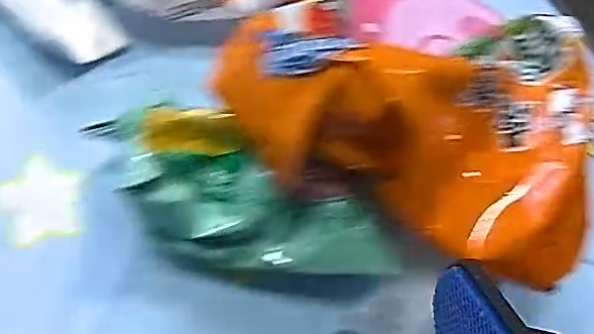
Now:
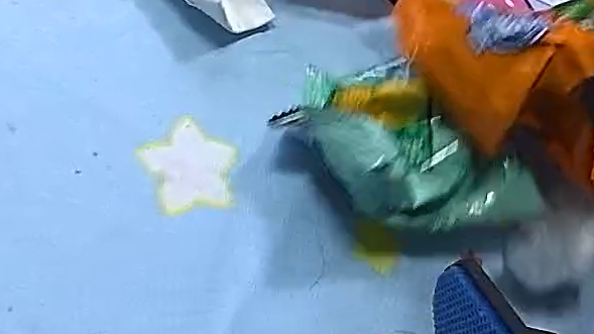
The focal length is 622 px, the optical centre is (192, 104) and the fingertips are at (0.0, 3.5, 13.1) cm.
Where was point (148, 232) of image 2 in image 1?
[2, 265]
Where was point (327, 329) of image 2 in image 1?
out of view
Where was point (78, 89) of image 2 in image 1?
out of view
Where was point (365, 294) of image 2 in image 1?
[219, 310]
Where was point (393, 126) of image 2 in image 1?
[201, 153]
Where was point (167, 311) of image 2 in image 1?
out of view
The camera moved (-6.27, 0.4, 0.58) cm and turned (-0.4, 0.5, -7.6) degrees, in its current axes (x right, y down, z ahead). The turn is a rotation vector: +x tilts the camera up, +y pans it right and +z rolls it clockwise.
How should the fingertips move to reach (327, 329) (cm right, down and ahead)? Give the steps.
Same point in image 1: out of view, so can't triangulate
Estimated depth ≈ 20.2 cm
Right of the camera ≈ 4.7 cm
Down from the camera ≈ 7.8 cm
Offset = (right, down, depth) − fingertips = (4.7, 7.8, 20.2) − (0.0, 3.5, 13.1) = (4.7, 4.3, 7.1) cm
Between the fingers? no
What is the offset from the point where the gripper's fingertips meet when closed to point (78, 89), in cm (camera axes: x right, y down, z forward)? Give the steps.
Same point in image 1: out of view, so can't triangulate
Estimated depth ≈ 22.8 cm
Right of the camera = (x − centre x) × depth ÷ focal length = (78 − 192) × 22.8 ÷ 622 = -4.2 cm
Down from the camera = (y − centre y) × depth ÷ focal length = (89 − 104) × 22.8 ÷ 622 = -0.5 cm
Offset = (right, down, depth) − fingertips = (-4.2, -0.5, 22.8) − (0.0, 3.5, 13.1) = (-4.2, -4.0, 9.7) cm
Between the fingers? no
